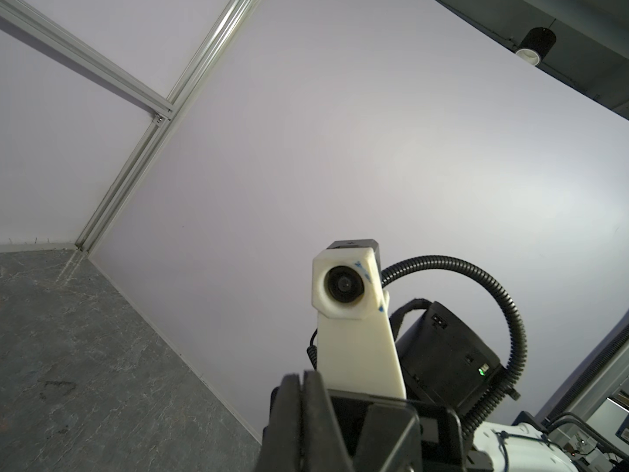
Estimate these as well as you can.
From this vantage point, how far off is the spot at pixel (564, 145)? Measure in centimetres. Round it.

62 centimetres.

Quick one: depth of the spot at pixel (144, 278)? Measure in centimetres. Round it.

72 centimetres.

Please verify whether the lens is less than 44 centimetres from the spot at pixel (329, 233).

No.

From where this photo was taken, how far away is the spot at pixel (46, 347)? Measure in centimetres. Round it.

45 centimetres.

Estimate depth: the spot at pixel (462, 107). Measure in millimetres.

637 millimetres.

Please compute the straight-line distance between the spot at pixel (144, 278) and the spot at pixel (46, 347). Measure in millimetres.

273 millimetres.

